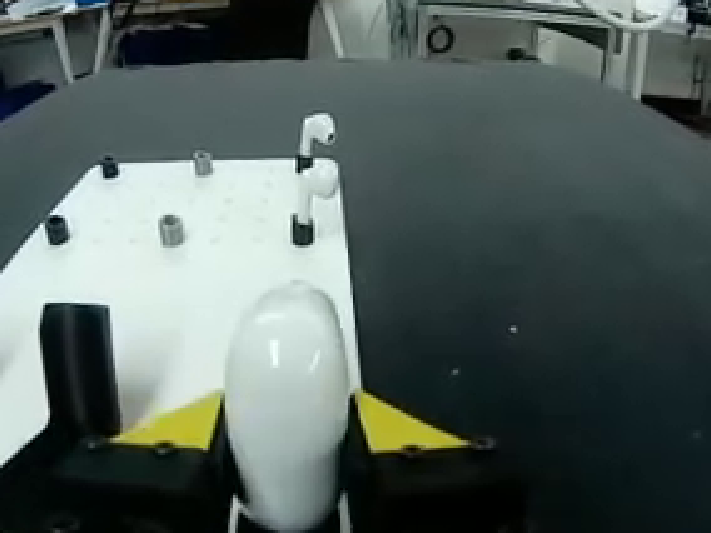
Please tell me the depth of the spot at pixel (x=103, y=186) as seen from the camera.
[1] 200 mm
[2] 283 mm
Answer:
[2]
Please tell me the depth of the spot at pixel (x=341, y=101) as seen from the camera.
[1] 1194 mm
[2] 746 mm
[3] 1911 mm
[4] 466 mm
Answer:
[4]
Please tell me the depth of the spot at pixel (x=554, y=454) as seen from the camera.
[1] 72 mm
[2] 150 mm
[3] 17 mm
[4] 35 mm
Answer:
[2]
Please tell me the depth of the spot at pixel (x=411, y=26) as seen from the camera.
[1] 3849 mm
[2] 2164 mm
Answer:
[2]
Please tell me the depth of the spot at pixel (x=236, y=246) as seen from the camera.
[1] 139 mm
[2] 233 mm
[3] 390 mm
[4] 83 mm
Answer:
[2]
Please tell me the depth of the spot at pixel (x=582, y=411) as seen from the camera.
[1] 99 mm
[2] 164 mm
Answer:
[2]
